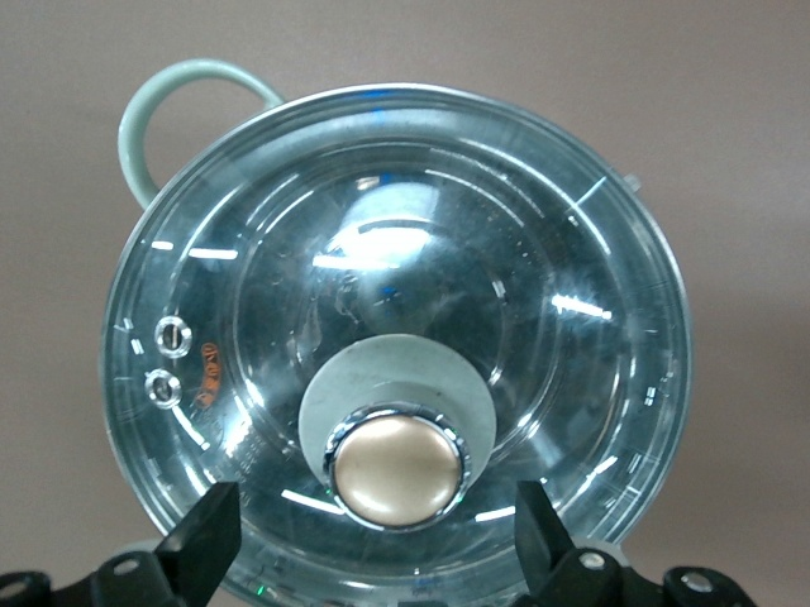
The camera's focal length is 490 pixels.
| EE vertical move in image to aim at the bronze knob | Up. |
